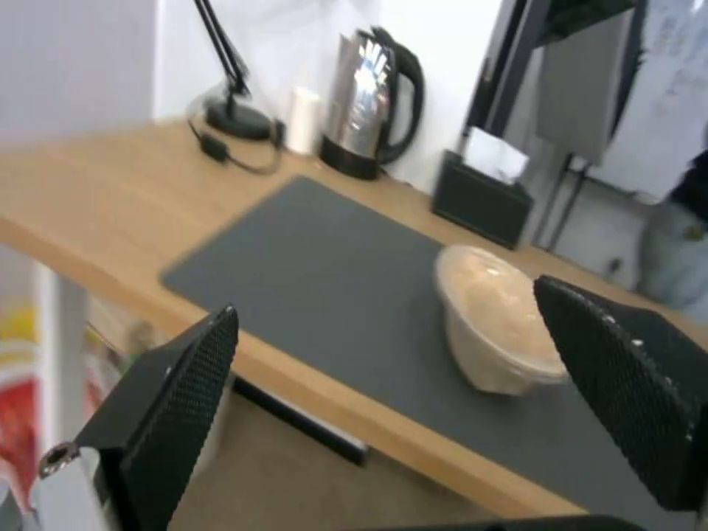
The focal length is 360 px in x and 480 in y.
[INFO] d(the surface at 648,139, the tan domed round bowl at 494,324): 244.7 cm
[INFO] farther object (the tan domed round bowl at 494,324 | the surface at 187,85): the surface at 187,85
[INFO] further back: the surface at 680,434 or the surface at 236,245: the surface at 236,245
